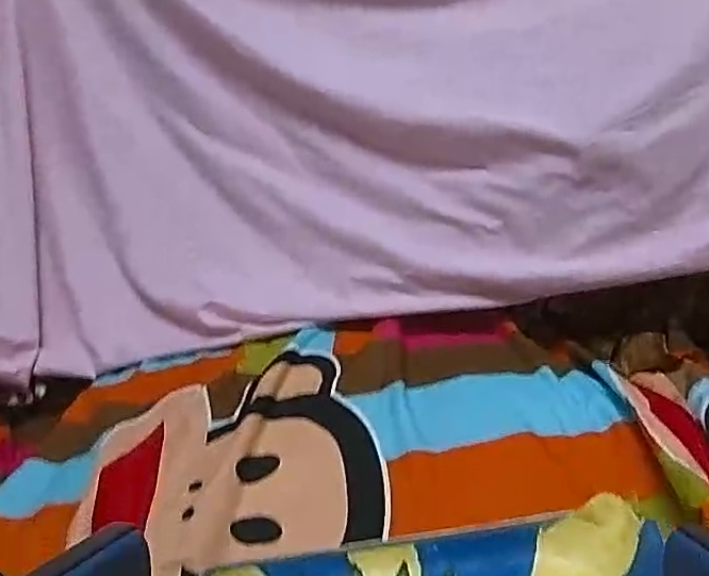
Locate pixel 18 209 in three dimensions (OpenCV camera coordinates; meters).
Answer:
(-0.463, -0.113, 1.027)

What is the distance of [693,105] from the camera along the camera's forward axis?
70.6 cm

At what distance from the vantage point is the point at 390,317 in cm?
83.8

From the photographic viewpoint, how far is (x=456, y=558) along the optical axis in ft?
1.923

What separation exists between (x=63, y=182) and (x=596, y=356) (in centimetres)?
73.1

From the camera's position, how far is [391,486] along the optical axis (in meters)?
0.673

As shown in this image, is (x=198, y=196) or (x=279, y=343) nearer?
(x=279, y=343)

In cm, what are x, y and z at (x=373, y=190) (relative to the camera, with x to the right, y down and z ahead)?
(2.0, -10.7, 86.8)

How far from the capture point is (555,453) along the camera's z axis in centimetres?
65.7

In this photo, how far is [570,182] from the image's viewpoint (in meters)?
0.764

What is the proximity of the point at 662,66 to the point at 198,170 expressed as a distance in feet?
1.846

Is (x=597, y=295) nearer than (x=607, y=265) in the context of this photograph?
No

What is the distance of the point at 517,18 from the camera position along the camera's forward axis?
0.795 m

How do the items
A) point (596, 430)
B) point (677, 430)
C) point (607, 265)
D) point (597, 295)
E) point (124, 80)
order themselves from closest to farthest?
point (677, 430) → point (596, 430) → point (607, 265) → point (597, 295) → point (124, 80)

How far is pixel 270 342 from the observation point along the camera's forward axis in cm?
84.8

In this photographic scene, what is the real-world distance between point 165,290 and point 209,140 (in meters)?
0.195

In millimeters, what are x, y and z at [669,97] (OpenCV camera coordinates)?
(302, -189, 716)

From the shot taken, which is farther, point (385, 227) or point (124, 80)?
point (124, 80)

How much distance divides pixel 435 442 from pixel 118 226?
0.529 meters

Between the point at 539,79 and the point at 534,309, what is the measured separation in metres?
0.242

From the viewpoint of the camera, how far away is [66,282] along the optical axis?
1.009 meters

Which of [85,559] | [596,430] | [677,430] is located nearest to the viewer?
[85,559]

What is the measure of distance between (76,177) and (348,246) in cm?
42.7
